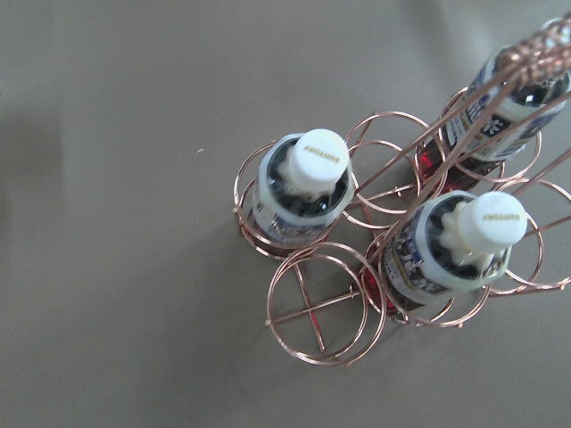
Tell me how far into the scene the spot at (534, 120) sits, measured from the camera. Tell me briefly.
Maybe 31.2 centimetres.
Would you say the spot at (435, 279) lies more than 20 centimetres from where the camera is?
yep
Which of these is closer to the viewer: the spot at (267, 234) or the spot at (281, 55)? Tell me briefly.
Closer: the spot at (267, 234)
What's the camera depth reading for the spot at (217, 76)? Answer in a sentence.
I'd say 45.5 centimetres.
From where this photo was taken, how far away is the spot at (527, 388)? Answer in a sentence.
It's about 41.6 centimetres away.
